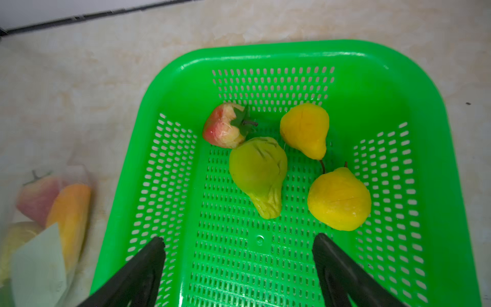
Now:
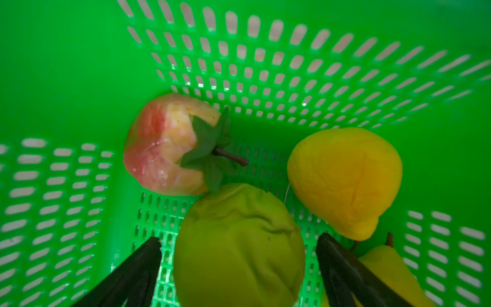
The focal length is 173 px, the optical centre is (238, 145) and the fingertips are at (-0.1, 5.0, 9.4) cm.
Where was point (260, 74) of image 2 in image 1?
[258, 87]
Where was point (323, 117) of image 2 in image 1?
[293, 103]
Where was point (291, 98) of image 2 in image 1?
[274, 96]
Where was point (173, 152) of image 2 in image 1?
[227, 120]
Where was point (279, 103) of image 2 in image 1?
[270, 100]
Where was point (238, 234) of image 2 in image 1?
[253, 142]
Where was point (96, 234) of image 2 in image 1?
[190, 169]
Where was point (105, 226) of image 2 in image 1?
[194, 166]
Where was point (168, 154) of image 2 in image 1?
[225, 121]
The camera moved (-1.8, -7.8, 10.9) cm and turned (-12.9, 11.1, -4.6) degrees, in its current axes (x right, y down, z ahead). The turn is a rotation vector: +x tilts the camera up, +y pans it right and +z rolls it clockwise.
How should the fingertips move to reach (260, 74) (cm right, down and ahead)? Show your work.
Same point in image 1: (258, 87)
Lens distortion: small, but non-square pixels can throw off triangulation
Depth ≈ 7.8 cm
Right of the camera ≈ 1.0 cm
Down from the camera ≈ -3.0 cm
Offset = (right, down, depth) - fingertips = (1.0, -3.0, 7.8) - (-0.1, 5.0, 9.4) = (1.1, -8.0, -1.6) cm
Would closing now pinch that exact spot? no
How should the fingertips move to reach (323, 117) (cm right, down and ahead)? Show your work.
Same point in image 1: (293, 103)
Lens distortion: small
Without the rotation = (293, 103) rotated by (12.9, -11.1, 4.6) degrees = (265, 65)
Disparity in x = 265 - 323 = -58 px
Pixels from centre = 265 - 238 = 27 px
Depth = (focal length * move right - pixels from centre * move ahead) / disparity = (173 * (-1.8) - 27 * 10.9) / (-58) = (-311.4 - 294.3) / (-58) = -605.7 / (-58) = 10.4 cm
Right of the camera = (x - centre x) * depth / focal length = (323 - 238) * 10.4 / 173 = 5.1 cm
Down from the camera = (y - centre y) * depth / focal length = (117 - 145) * 10.4 / 173 = -1.7 cm
Offset = (right, down, depth) - fingertips = (5.1, -1.7, 10.4) - (-0.1, 5.0, 9.4) = (5.2, -6.7, 1.0) cm
Would closing now pinch that exact spot? no
